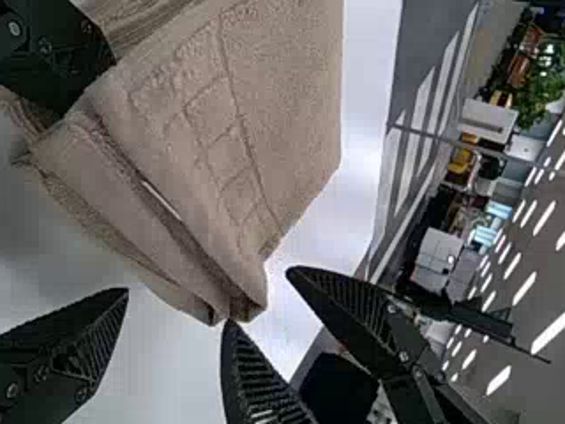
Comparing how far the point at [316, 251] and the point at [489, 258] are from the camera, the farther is the point at [489, 258].
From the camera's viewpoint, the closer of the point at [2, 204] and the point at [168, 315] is the point at [2, 204].
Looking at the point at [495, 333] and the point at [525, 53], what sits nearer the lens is the point at [495, 333].
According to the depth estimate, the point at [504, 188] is 9.36 m from the camera.
